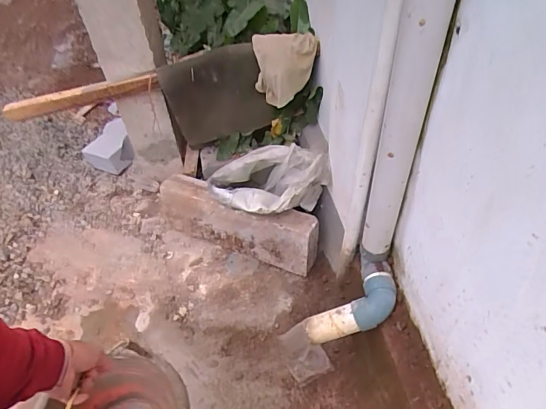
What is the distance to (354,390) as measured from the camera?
123.9 centimetres

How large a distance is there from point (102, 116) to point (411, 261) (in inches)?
78.44

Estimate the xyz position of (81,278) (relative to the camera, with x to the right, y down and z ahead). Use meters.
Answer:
(-0.722, 0.279, 1.601)

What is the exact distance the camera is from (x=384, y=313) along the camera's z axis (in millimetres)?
1103

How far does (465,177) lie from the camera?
2.347 feet

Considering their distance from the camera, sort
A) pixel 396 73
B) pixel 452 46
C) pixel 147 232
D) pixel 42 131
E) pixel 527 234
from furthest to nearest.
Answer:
pixel 42 131
pixel 147 232
pixel 396 73
pixel 452 46
pixel 527 234

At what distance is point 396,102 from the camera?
81.4 centimetres

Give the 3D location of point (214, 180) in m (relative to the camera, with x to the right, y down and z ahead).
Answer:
(-0.190, -0.079, 1.384)

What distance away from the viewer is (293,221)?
4.692 feet

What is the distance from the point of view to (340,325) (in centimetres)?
111.9

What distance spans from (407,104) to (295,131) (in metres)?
0.94

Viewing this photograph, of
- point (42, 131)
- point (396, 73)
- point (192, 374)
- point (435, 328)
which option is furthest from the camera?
point (42, 131)

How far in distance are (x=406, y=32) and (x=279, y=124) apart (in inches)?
40.93

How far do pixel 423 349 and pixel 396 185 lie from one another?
1.374 feet

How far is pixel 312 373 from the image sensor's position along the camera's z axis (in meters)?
1.29

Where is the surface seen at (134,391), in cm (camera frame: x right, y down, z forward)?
(-32.2, 43.4, 98.1)

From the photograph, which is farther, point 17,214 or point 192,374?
point 17,214

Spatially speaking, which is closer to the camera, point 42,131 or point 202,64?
point 202,64

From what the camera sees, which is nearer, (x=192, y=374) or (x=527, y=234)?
(x=527, y=234)

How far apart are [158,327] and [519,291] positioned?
1161mm

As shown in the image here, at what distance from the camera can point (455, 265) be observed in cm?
83.5

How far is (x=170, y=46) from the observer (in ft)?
8.75

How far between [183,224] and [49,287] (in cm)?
53.8
